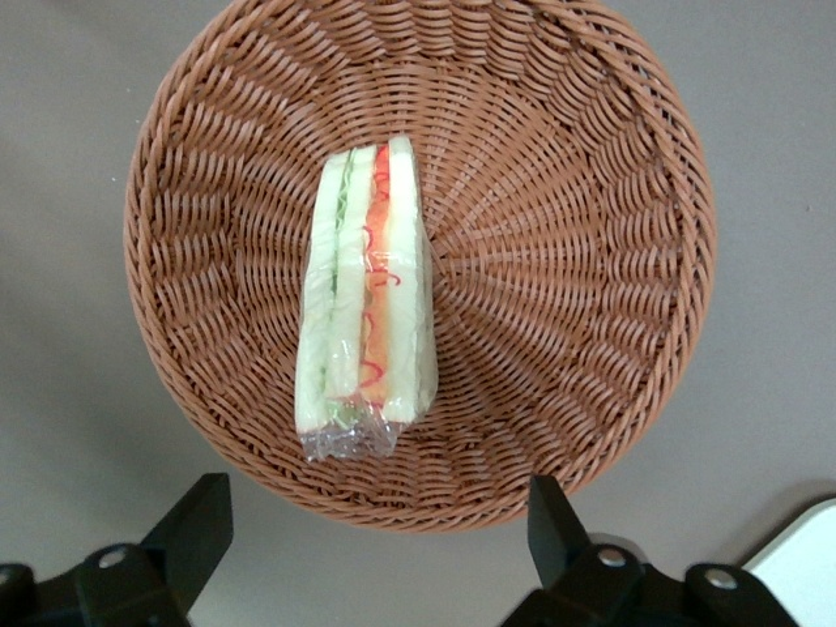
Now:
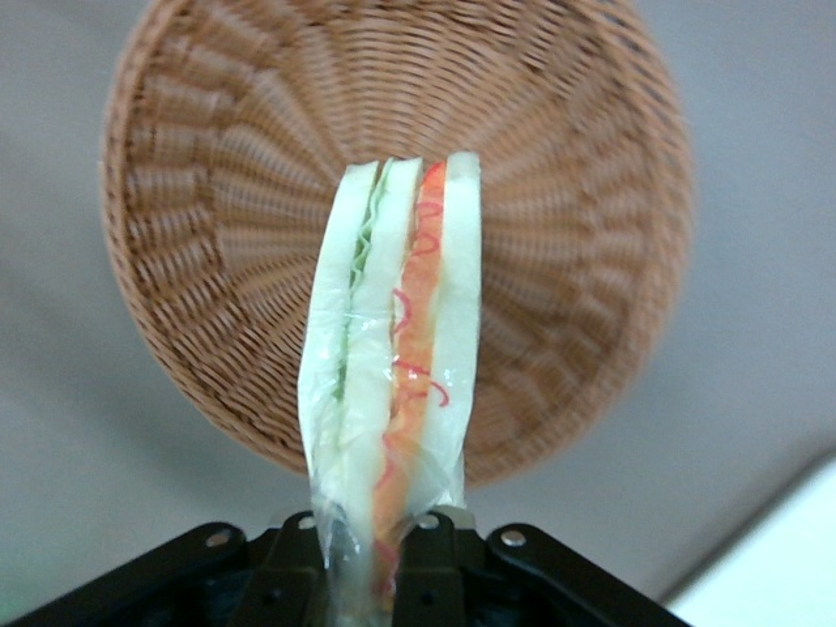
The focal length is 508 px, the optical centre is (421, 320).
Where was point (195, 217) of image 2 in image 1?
[215, 242]
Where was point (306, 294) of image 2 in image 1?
hidden
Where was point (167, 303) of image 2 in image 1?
[182, 328]
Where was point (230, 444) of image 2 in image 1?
[225, 474]
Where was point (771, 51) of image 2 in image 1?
[775, 129]
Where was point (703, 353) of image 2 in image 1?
[702, 399]
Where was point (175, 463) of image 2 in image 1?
[163, 491]
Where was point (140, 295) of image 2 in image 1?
[156, 320]
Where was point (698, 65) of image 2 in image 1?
[711, 135]
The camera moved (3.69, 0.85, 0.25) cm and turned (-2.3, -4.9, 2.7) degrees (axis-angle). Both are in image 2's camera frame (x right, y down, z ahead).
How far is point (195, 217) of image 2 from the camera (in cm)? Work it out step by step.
Match in image 1: (215, 242)
Lens distortion: small
With the camera's turn undone = (215, 242) rotated by (2.3, 4.9, -2.7) degrees = (259, 232)
Shift in x = 259 − 195 = 64 px
Pixels from centre = 259 − 421 = -162 px
Depth = (focal length × move right − pixels from centre × move ahead) ÷ shift = (508 × 3.69 − (-162) × 0.25) ÷ 64 = (1874.52 − (-40.5)) ÷ 64 = 1915.02 ÷ 64 = 29.9 cm
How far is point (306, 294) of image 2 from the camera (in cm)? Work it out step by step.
Match in image 1: hidden, so can't triangulate
Depth ≈ 30.7 cm
